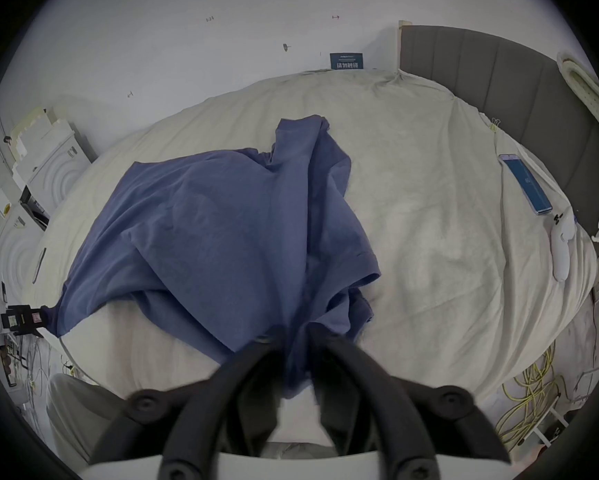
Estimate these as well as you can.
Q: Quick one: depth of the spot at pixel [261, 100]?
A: Measured from the camera, the spot at pixel [261, 100] is 51.0 centimeters away.
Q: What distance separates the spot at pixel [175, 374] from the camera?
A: The distance from the camera to the spot at pixel [175, 374] is 14.9 centimeters.
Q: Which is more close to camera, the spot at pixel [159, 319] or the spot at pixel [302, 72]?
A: Measured from the camera, the closer of the spot at pixel [159, 319] and the spot at pixel [302, 72] is the spot at pixel [159, 319].
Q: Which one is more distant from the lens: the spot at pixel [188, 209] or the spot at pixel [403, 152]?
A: Of the pair the spot at pixel [188, 209] and the spot at pixel [403, 152], the one farther out is the spot at pixel [403, 152].
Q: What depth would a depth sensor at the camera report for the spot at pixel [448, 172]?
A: The spot at pixel [448, 172] has a depth from the camera of 23.0 centimeters.
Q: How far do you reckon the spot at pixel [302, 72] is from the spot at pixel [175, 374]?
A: The real-world distance between the spot at pixel [302, 72] and the spot at pixel [175, 374] is approximately 118.2 centimeters.
